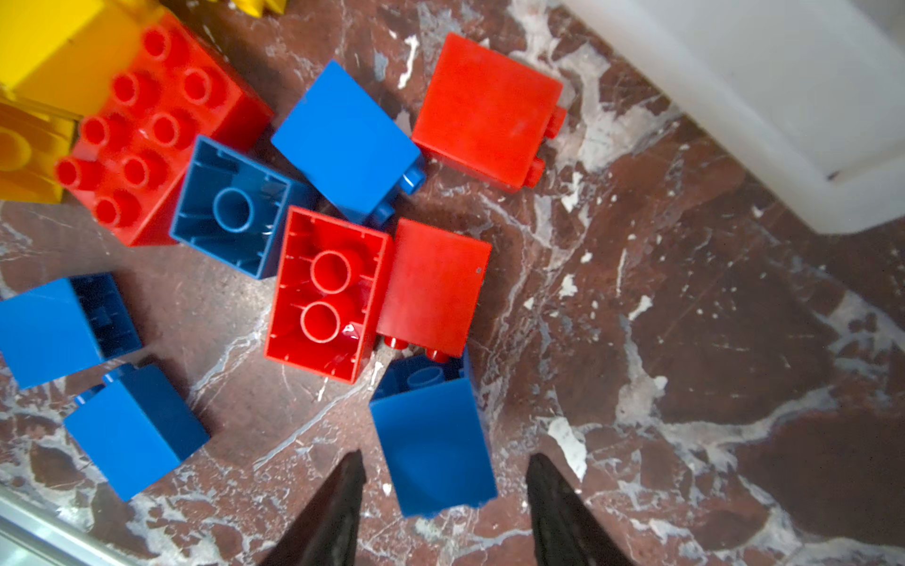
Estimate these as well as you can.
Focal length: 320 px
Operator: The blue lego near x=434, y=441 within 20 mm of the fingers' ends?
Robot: yep
